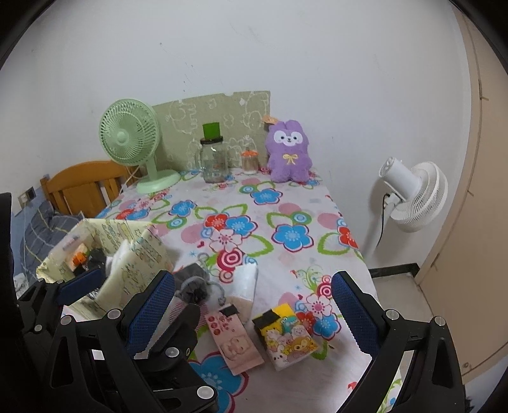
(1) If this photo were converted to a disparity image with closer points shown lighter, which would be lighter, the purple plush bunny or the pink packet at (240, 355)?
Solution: the pink packet
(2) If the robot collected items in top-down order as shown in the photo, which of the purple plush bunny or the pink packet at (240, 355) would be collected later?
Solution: the pink packet
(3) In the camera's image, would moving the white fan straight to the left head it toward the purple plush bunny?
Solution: yes
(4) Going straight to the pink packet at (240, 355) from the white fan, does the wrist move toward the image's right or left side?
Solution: left
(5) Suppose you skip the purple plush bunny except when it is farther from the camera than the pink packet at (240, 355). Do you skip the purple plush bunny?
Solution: no
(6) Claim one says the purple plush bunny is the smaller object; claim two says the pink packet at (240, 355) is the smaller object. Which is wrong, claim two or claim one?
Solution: claim one
